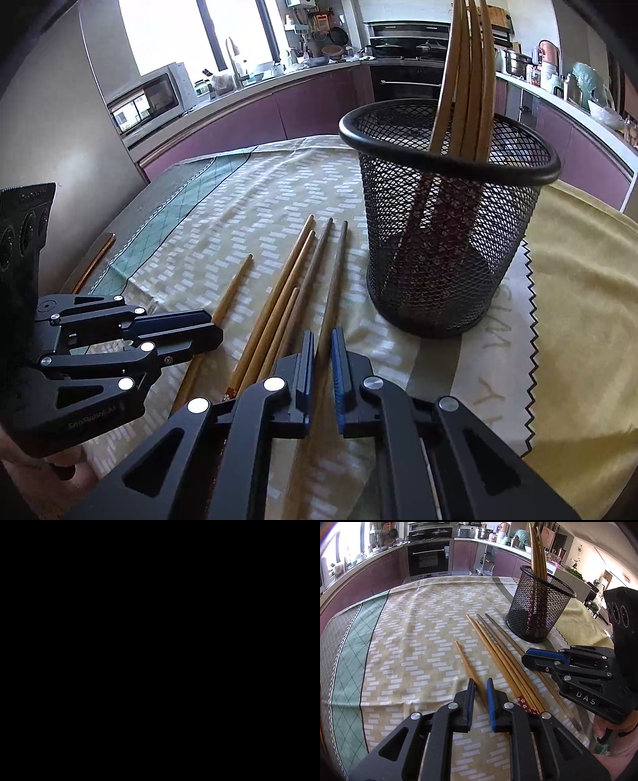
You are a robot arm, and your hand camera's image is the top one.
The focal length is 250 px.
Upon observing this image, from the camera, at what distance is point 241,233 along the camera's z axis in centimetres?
20.6

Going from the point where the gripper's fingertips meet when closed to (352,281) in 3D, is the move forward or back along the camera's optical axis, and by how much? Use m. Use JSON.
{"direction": "forward", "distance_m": 0.020}

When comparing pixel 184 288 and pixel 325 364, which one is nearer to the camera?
pixel 325 364

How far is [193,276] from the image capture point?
18.4 cm

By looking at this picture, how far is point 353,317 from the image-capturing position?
13.4cm

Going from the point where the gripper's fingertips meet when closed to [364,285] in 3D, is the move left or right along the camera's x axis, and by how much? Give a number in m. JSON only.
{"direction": "right", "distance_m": 0.025}

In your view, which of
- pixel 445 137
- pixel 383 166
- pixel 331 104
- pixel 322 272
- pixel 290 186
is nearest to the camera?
pixel 383 166

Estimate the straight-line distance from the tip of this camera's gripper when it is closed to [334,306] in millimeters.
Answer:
22

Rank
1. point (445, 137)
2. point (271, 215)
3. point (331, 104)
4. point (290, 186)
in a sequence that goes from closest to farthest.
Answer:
point (445, 137), point (271, 215), point (290, 186), point (331, 104)

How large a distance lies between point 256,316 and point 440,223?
0.12 metres

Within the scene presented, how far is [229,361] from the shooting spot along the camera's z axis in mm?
131

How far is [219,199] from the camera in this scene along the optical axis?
258mm

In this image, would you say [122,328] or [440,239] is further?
[122,328]

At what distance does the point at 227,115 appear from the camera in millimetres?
726

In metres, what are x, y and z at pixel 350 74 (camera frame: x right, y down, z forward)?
(0.260, -1.712, 1.540)

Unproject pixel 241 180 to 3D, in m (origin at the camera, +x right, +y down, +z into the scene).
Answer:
(-0.096, -0.118, 0.274)

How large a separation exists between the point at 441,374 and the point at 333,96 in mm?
1816

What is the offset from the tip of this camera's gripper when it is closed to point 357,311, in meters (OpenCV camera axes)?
(0.020, -0.017, 0.007)

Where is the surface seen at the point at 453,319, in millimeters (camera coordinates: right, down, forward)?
(64, 21, 105)

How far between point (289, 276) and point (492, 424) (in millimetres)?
148

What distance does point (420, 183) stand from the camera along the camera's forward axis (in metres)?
0.06

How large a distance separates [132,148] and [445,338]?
1.01m

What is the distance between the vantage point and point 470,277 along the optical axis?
0.08 m

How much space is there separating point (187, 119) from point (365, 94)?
6.003 feet

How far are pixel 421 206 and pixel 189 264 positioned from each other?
7.62 inches

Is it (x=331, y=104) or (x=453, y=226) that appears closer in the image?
(x=453, y=226)

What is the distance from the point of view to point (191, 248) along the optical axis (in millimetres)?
209
